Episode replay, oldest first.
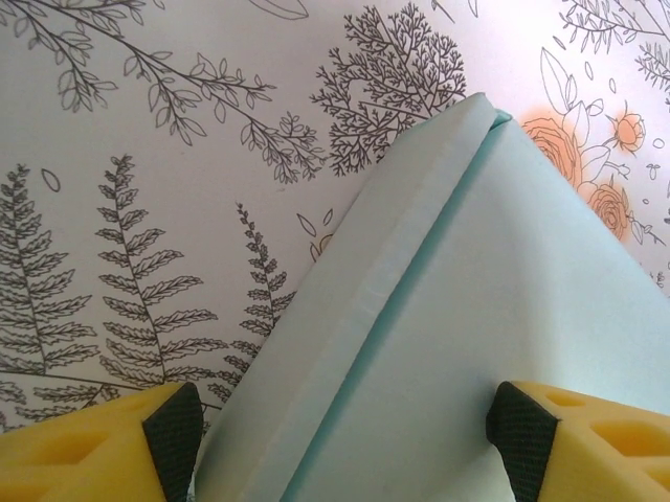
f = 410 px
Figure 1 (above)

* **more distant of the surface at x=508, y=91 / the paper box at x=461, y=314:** surface at x=508, y=91
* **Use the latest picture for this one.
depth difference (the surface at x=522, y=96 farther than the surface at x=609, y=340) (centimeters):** 3.9
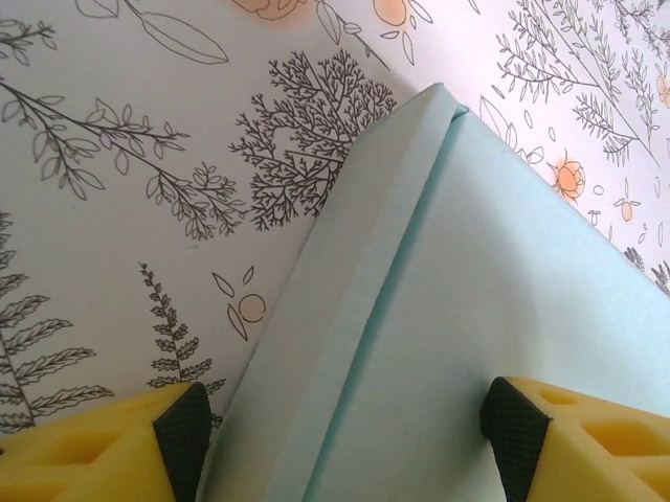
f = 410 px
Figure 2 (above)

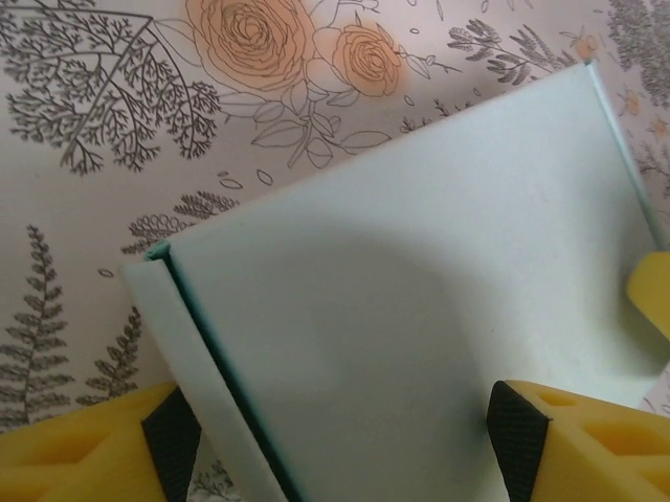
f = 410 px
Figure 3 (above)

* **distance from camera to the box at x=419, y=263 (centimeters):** 9.2
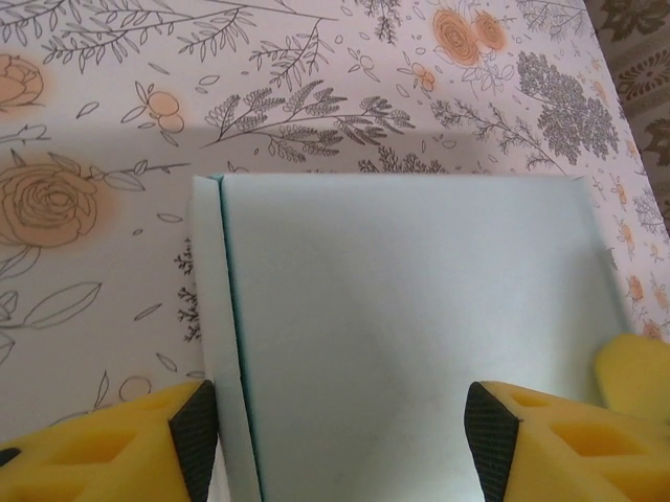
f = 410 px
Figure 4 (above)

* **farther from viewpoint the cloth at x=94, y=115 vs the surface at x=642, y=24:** surface at x=642, y=24
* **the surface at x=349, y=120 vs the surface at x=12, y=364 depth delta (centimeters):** 8.3
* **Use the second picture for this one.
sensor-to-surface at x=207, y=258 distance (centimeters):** 10.0
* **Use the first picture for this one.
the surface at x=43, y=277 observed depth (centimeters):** 8.7
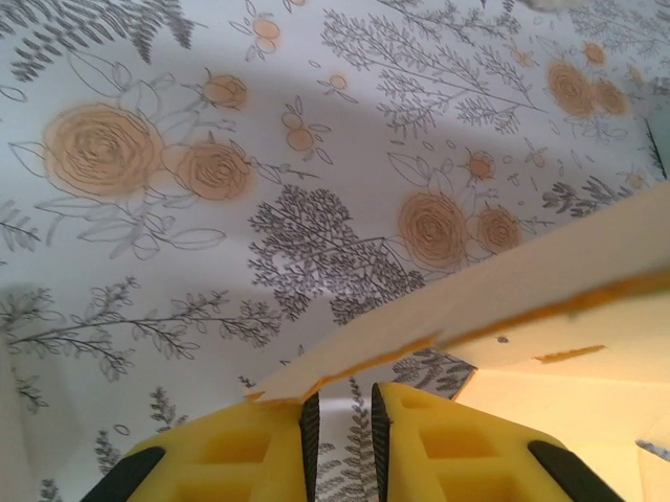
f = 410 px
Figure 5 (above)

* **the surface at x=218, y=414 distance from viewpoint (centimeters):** 7.4
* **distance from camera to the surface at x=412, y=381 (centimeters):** 17.5
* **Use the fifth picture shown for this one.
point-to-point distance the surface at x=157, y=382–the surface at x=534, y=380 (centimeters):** 12.9
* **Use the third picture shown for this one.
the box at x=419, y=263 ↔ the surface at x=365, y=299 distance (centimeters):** 1.6
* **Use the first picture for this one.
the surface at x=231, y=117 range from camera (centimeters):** 10.3
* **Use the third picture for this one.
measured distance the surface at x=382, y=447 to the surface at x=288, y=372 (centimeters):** 2.7
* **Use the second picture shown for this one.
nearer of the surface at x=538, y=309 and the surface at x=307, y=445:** surface at x=307, y=445
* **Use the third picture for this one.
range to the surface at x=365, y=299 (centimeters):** 8.5
